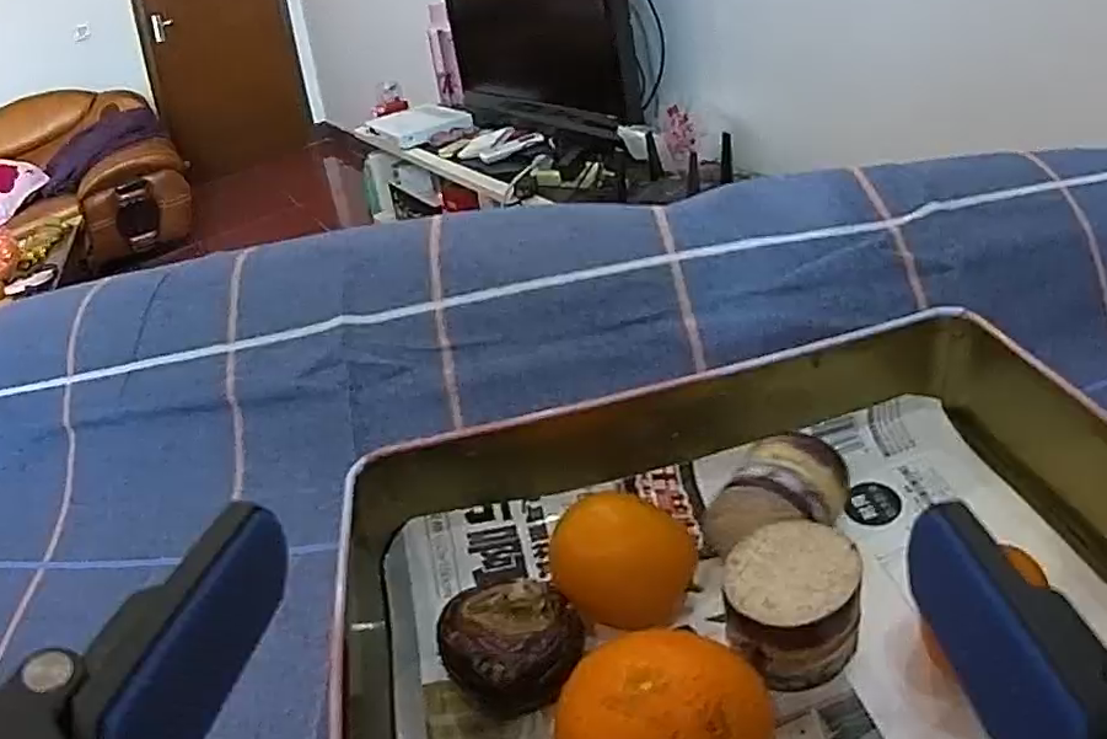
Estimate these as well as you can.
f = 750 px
estimated depth of the big orange located at (660, 721): 12.9 centimetres.
est. distance the big orange located at (660, 721) to the smaller orange located at (618, 555): 5.6 centimetres.
the smaller orange located at (618, 555) grip opening: 3.8 centimetres.
